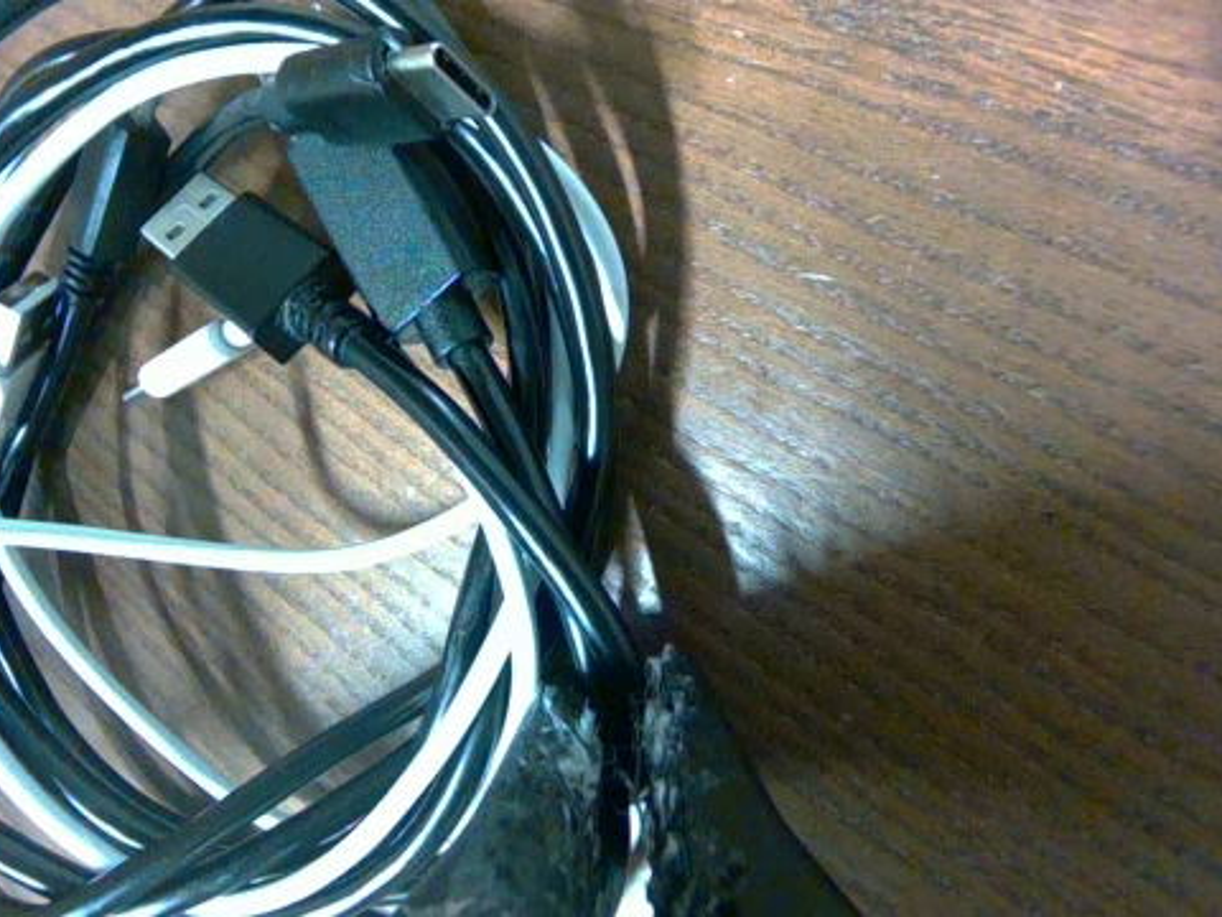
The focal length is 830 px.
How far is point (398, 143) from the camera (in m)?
0.09
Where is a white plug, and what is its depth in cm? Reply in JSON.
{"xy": [159, 380], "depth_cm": 12.3}
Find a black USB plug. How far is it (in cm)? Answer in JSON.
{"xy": [243, 253], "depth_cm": 10.5}
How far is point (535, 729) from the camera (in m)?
0.08
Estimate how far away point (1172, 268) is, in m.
0.08
